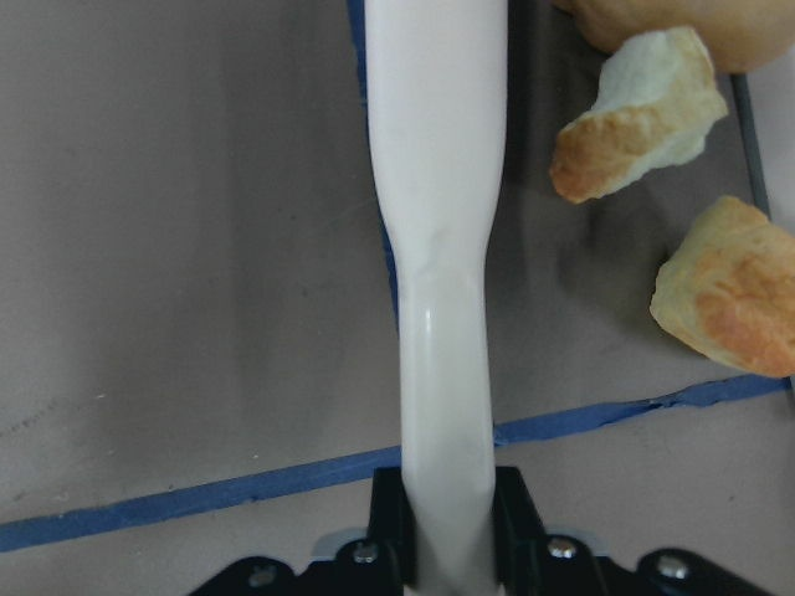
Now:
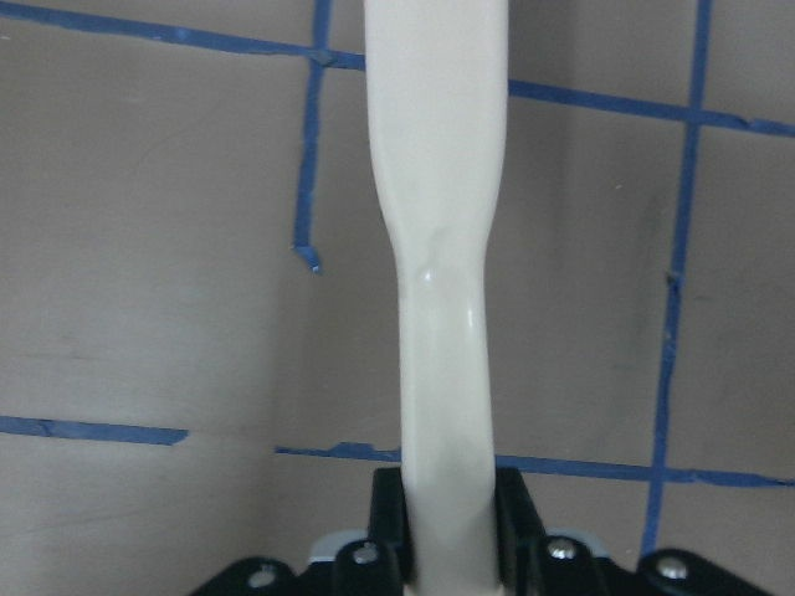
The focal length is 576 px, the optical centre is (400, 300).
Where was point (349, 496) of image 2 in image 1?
out of view
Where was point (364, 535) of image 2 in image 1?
on the gripper
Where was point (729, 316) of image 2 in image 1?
hidden
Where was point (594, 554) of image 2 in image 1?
on the gripper
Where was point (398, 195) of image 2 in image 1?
moved
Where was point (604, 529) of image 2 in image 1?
hidden
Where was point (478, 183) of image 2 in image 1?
moved
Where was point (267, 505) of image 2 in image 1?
out of view
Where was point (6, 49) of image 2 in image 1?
out of view
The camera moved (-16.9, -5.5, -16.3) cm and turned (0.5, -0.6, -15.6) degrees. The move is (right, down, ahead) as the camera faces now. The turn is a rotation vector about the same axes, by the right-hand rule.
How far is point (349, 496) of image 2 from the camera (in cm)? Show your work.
In image 1: out of view, so can't triangulate
Depth by eye ≈ 36.2 cm
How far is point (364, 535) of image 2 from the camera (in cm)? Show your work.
In image 1: it moves with the camera, so can't triangulate
Depth by eye ≈ 12.3 cm
